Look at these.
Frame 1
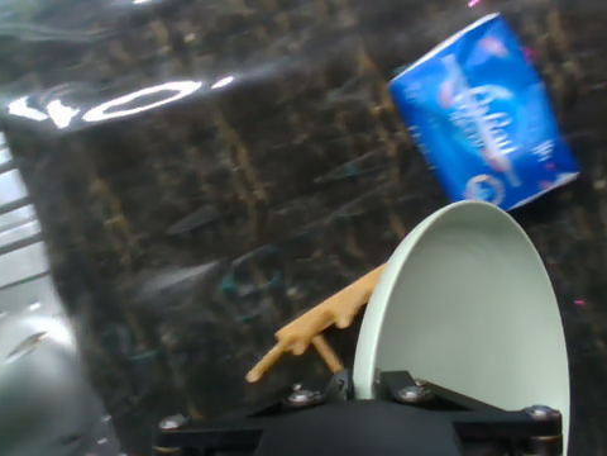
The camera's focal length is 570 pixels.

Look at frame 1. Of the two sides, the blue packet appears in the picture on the right.
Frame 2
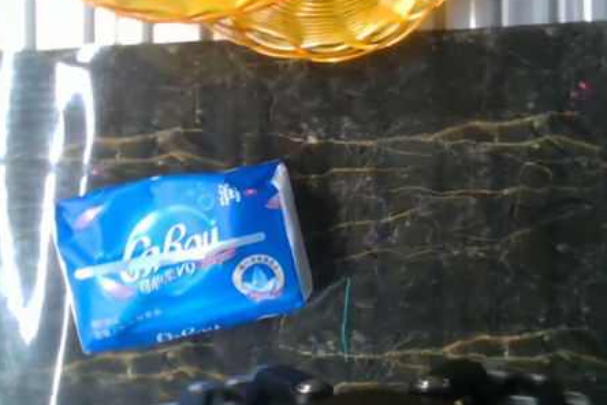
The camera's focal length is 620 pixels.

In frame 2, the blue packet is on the left.
